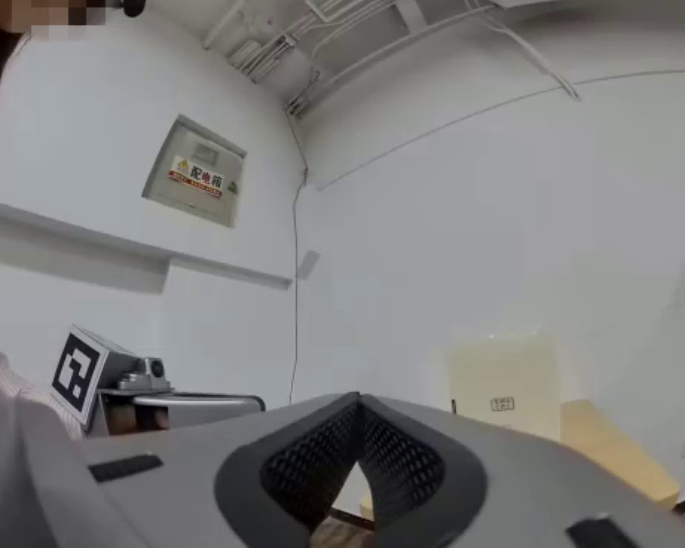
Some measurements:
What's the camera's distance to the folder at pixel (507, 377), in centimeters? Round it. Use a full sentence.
The folder at pixel (507, 377) lies at roughly 36 centimeters from the camera.
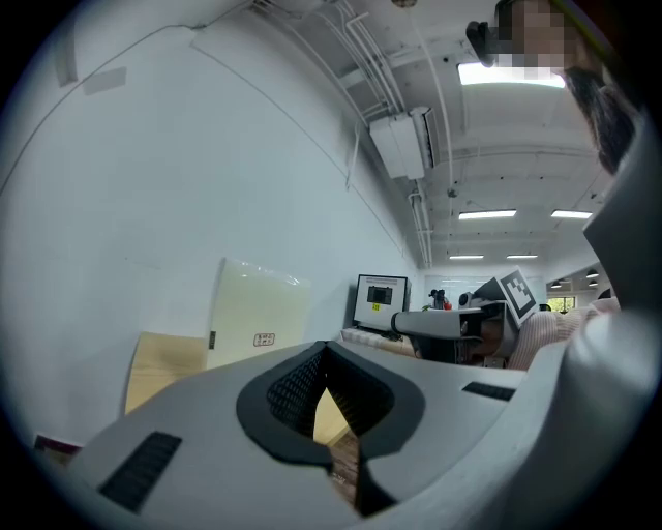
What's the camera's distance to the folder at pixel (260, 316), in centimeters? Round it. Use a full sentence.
The folder at pixel (260, 316) lies at roughly 30 centimeters from the camera.
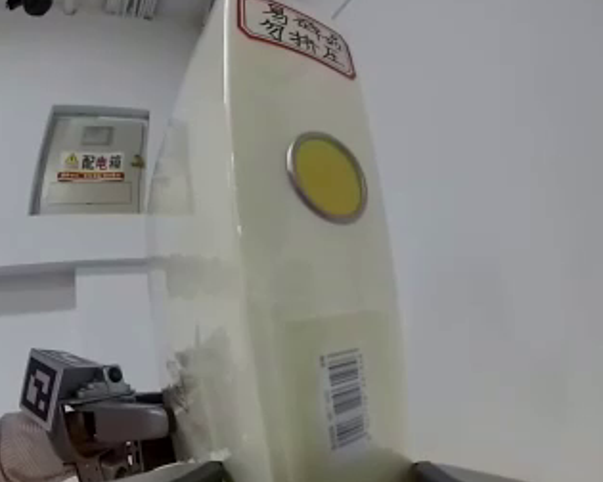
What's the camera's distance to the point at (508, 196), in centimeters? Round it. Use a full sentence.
The point at (508, 196) lies at roughly 43 centimeters from the camera.
